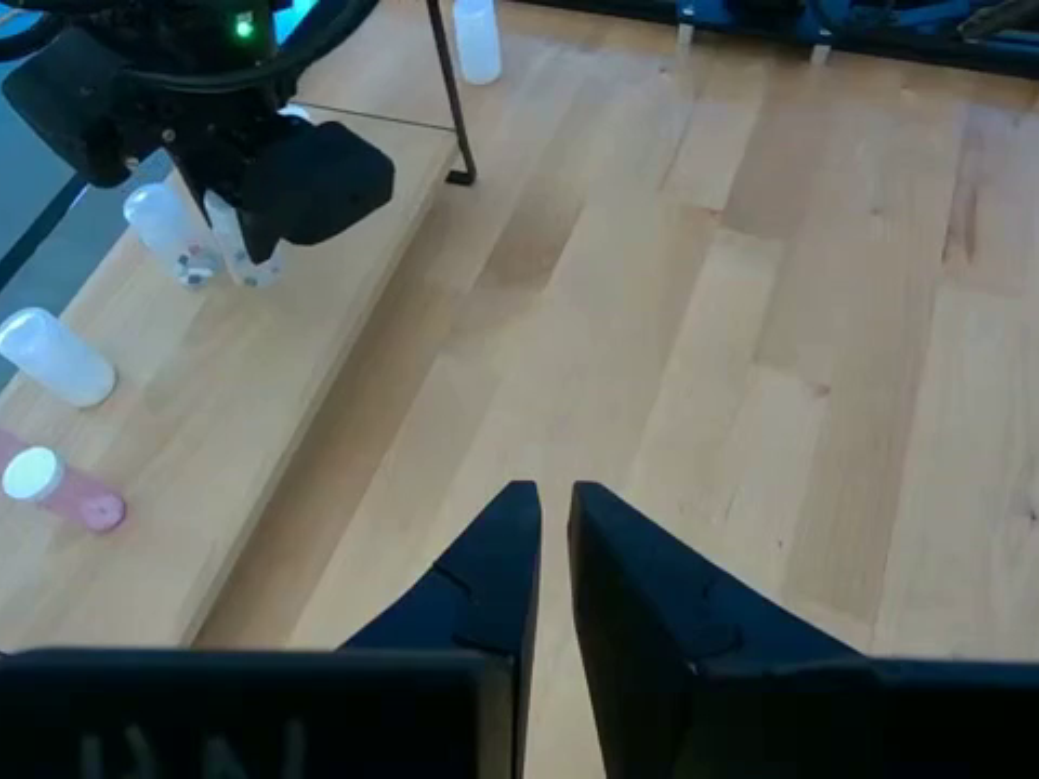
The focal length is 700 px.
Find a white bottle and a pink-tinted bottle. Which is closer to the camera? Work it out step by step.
White bottle: pixel (48, 353), depth ≈ 38.1 cm
Pink-tinted bottle: pixel (44, 483), depth ≈ 32.8 cm
Depths: 32.8 < 38.1
Closer: pink-tinted bottle
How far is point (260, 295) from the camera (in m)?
0.445
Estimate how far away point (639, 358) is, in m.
0.443
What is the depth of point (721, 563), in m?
0.377
